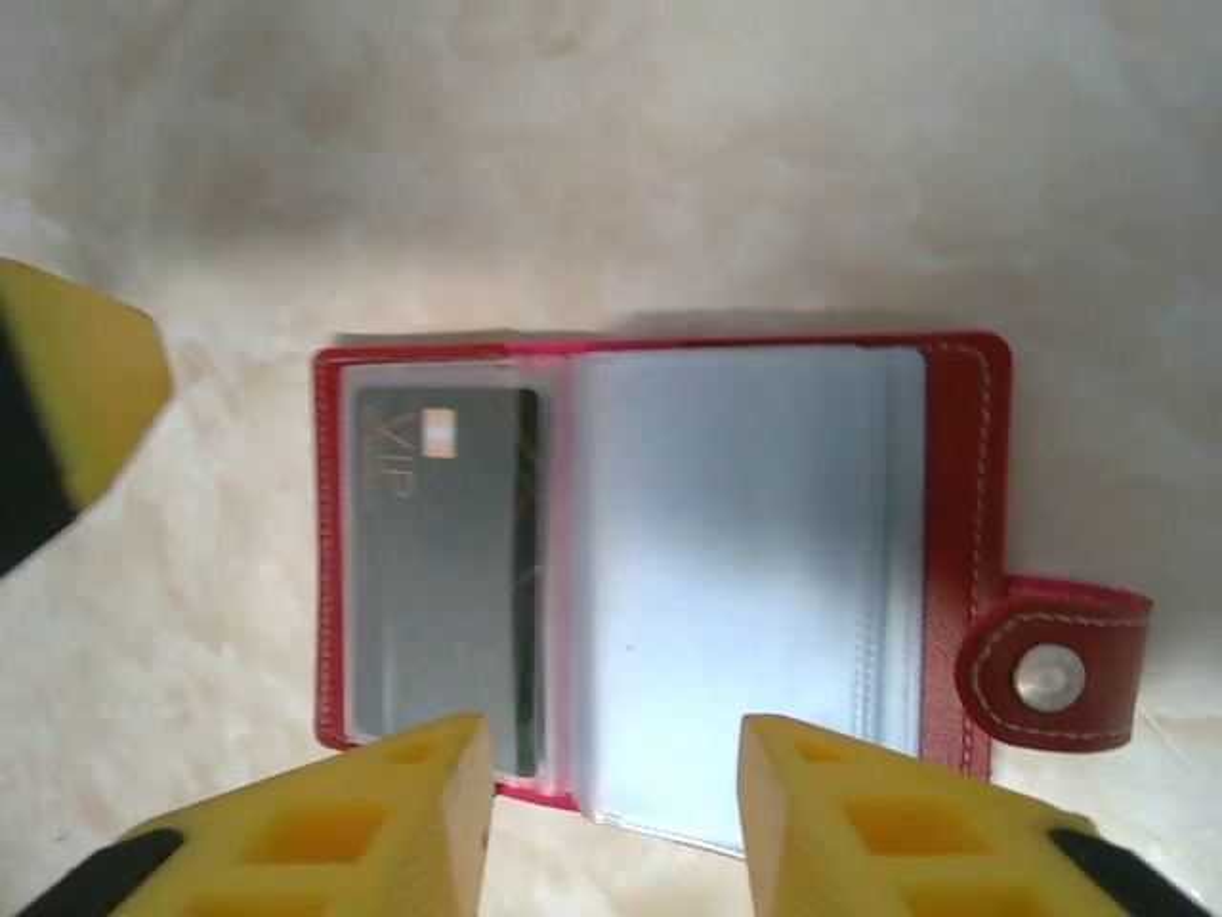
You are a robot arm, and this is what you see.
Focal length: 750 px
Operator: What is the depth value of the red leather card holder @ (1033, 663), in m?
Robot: Around 0.115 meters.
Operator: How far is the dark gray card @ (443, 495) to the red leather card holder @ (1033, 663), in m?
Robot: Around 0.121 meters.
